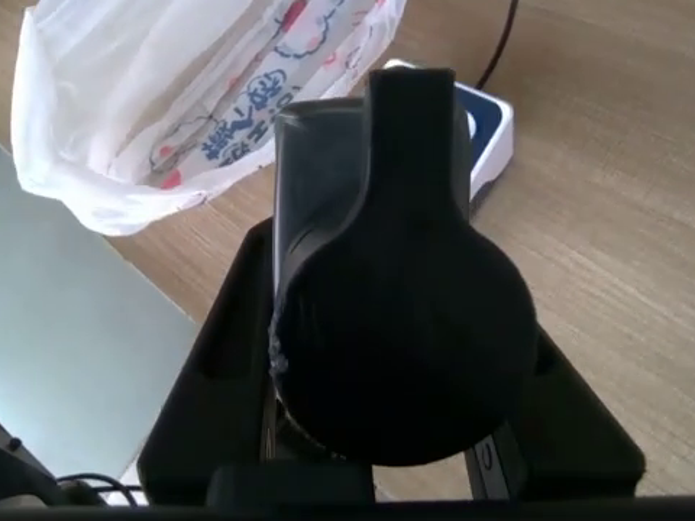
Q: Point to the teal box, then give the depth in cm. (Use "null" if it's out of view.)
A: null
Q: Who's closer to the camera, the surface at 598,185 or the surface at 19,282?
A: surface at 598,185
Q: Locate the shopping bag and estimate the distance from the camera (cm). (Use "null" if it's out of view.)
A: 181,102, 43.4 cm
